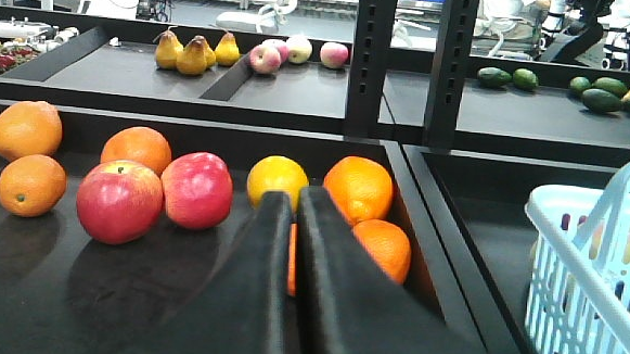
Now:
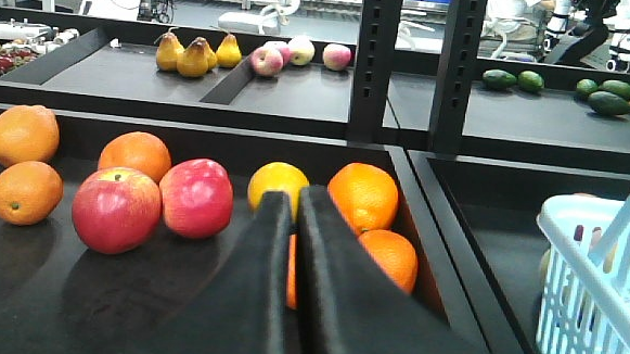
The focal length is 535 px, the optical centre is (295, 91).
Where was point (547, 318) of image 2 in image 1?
[534, 303]
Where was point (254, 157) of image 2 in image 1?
[253, 151]
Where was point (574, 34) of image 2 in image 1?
[569, 32]
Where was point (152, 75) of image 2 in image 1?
[152, 73]
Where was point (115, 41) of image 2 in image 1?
[115, 40]
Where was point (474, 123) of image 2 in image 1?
[467, 119]
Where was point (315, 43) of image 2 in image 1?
[312, 42]
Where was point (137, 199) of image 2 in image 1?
[139, 190]
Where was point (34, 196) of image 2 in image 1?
[39, 188]
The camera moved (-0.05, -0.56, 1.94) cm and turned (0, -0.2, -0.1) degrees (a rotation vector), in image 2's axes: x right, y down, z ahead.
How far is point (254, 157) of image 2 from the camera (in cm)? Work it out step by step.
Match in image 1: (253, 151)
Lens distortion: small
Without the rotation = (253, 151) rotated by (0, 0.2, 0.1) degrees = (255, 151)
Shift in y = 151 - 157 = -6 px, too small to triangulate
Depth: about 82.4 cm
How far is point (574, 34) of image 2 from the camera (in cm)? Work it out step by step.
Match in image 1: (569, 32)
Lens distortion: small
Without the rotation = (569, 32) rotated by (0, 0.2, 0.1) degrees = (571, 32)
Shift in x = 571 - 574 = -3 px, too small to triangulate
Depth: about 249.3 cm
